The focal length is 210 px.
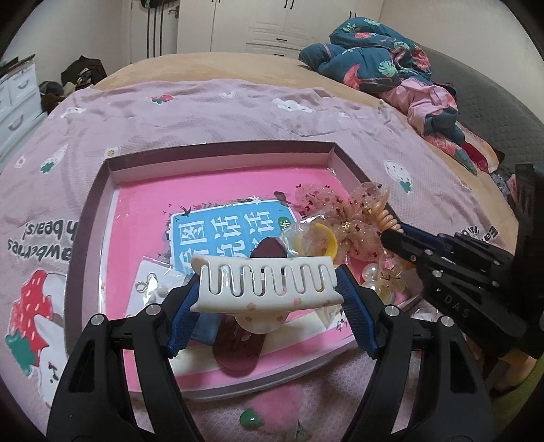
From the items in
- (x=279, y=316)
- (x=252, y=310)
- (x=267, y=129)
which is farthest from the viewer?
(x=267, y=129)

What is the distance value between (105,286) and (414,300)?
0.884 ft

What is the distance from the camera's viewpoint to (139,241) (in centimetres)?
16.5

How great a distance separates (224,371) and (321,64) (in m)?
1.35

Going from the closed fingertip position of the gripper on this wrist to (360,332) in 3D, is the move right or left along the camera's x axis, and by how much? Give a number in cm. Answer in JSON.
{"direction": "right", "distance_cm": 3.8}

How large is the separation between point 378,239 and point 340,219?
0.138 feet

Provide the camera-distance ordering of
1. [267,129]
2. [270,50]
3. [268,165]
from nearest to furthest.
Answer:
1. [268,165]
2. [267,129]
3. [270,50]

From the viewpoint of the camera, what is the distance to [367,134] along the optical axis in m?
0.39

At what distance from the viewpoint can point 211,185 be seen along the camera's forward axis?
0.23 meters

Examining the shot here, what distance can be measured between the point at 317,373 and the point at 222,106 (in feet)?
1.37

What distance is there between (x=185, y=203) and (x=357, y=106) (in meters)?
0.56

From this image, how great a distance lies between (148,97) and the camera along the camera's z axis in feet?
1.14

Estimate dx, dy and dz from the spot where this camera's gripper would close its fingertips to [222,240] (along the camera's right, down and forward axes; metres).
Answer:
(-0.044, -0.014, 0.052)

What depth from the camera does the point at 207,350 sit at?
0.12m

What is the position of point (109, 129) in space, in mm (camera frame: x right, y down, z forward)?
(-288, -156, 264)

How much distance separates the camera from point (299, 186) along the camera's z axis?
0.808 feet

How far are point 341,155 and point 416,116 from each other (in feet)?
2.07

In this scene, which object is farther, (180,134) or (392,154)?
(392,154)

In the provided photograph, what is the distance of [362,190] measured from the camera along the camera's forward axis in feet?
0.67

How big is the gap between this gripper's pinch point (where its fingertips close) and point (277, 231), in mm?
72

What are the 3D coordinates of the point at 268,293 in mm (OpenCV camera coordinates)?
(-1, 34, 88)

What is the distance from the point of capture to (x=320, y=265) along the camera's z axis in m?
0.10

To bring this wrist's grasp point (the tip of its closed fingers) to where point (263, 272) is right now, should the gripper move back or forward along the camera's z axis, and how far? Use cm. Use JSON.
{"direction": "back", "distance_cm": 3.6}

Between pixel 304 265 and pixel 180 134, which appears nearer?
pixel 304 265

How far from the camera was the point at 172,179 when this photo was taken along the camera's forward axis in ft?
0.73

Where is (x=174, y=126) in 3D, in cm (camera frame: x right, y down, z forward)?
(-15.7, -14.5, 28.8)

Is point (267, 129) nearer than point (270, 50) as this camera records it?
Yes
